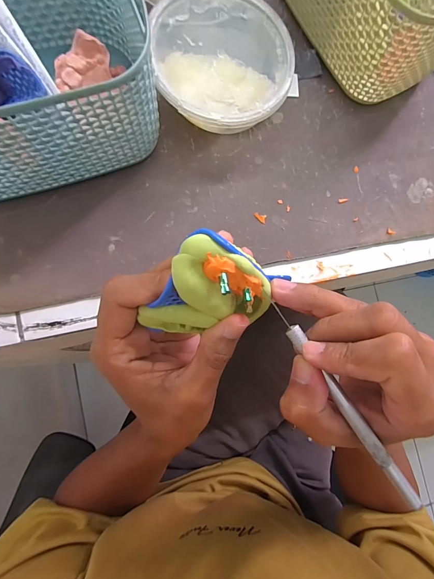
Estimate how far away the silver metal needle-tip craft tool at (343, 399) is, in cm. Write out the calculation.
Edges: (271, 301), (417, 509)
True span across the line of sight ≈ 13.2 cm
Span in the image = sqrt((417 - 271)^2 + (509 - 301)^2) = 254 px
Focal length ≈ 300 px
Distance = focal length * true span / span in the image = 300 * 13.2 / 254 = 15.6 cm
